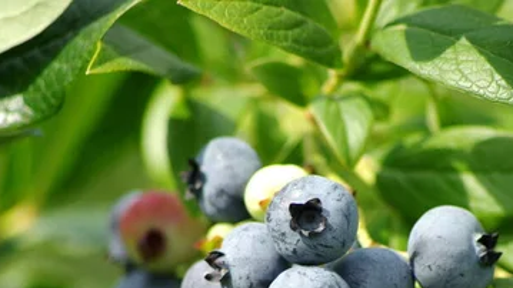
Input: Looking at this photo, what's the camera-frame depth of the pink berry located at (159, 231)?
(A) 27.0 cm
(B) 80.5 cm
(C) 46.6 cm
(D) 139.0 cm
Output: A
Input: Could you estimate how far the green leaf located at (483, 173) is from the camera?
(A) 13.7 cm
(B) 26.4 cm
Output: B
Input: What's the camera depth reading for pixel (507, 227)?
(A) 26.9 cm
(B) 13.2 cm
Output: A
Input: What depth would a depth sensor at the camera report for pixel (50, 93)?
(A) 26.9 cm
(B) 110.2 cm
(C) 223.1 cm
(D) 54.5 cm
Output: A
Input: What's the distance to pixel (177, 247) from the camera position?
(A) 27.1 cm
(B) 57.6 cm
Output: A
